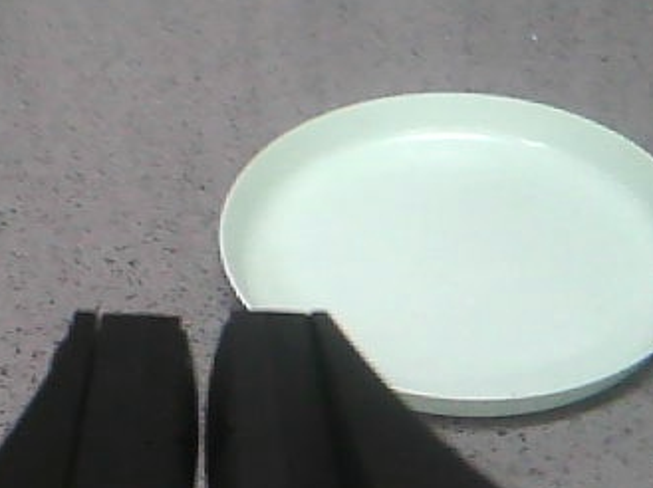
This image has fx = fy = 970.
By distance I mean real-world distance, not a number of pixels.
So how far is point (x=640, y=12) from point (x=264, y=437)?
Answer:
53.1 centimeters.
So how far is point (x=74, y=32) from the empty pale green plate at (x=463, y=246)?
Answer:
31.4 centimeters.
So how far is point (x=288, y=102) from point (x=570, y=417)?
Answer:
23.7 centimeters.
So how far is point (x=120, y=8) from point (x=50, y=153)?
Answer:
16.6 centimeters.
